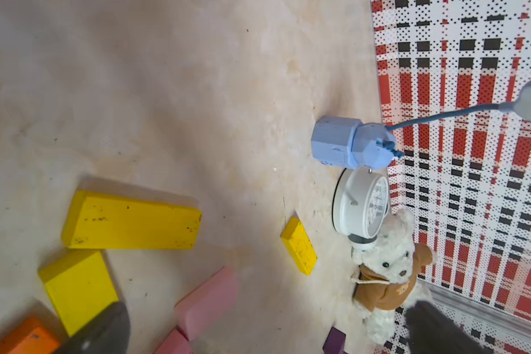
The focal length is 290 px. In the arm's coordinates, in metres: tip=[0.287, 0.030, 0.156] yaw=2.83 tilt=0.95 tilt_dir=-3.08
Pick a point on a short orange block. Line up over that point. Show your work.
Short orange block: pixel (26, 346)
Where the gripper would land: (99, 223)
Error right in the image: about -0.039 m
Error up in the image: about -0.054 m
Image right, in the arm's axes = (cos(yaw), sin(yaw)) = (cos(2.83), sin(2.83)) = (-0.952, 0.307)
Image up, in the arm's axes = (-sin(yaw), cos(yaw)) = (-0.307, -0.952)
Move = error right * image right + error up * image up = -0.039 * (-0.952, 0.307) + (-0.054) * (-0.307, -0.952) = (0.054, 0.039) m
New position = tip + move = (0.287, 0.030) + (0.054, 0.039) = (0.341, 0.069) m
Length of the move = sqrt(0.054^2 + 0.039^2) = 0.067 m
Lined up to begin with (within 0.02 m)? 0.067 >= 0.02, so no
